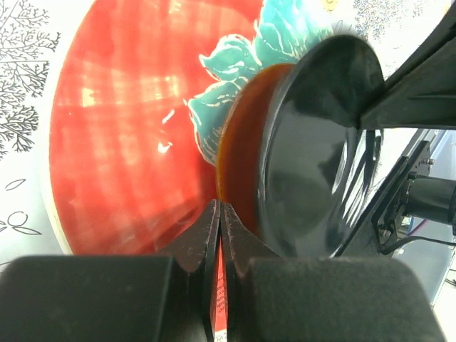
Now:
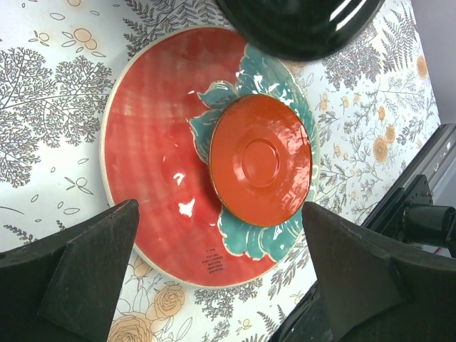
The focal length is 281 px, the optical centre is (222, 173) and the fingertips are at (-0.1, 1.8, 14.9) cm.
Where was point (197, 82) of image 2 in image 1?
[200, 37]
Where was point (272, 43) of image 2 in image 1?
out of view
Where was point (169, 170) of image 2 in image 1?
[162, 183]
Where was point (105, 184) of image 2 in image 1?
[60, 236]
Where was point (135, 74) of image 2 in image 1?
[95, 30]
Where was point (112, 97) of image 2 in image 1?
[57, 76]
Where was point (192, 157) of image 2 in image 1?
[194, 158]
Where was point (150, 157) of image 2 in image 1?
[132, 169]
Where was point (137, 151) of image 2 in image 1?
[110, 163]
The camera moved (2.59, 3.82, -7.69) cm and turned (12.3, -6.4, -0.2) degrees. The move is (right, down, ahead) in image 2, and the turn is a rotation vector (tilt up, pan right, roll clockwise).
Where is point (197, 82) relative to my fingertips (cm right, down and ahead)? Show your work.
Same point in image 1: (200, 37)
Lens distortion: small
With the camera's turn undone = (200, 37) rotated by (-12.3, 6.4, 0.2) degrees = (232, 106)
Shift in x = 232 - 197 = 35 px
Pixels from centre = 232 - 222 = 10 px
Depth = (focal length * move right - pixels from centre * move ahead) / shift = (281 * 2.59 - 10 * (-7.69)) / 35 = (727.79 - (-76.9)) / 35 = 804.69 / 35 = 23.0 cm
Right of the camera = (x - centre x) * depth / focal length = (197 - 222) * 23.0 / 281 = -2.0 cm
Down from the camera = (y - centre y) * depth / focal length = (82 - 173) * 23.0 / 281 = -7.4 cm
Offset = (right, down, depth) - fingertips = (-2.0, -7.4, 23.0) - (-0.1, 1.8, 14.9) = (-1.9, -9.2, 8.1) cm
Between the fingers? no
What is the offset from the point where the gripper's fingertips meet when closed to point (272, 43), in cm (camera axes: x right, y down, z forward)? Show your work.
Same point in image 1: out of view, so can't triangulate
Depth: about 14.9 cm
Right of the camera = (x - centre x) * depth / focal length = (272 - 222) * 14.9 / 281 = 2.7 cm
Down from the camera = (y - centre y) * depth / focal length = (43 - 173) * 14.9 / 281 = -6.9 cm
Offset = (right, down, depth) - fingertips = (2.7, -6.9, 14.9) - (-0.1, 1.8, 14.9) = (2.8, -8.7, 0.0) cm
Between the fingers? no
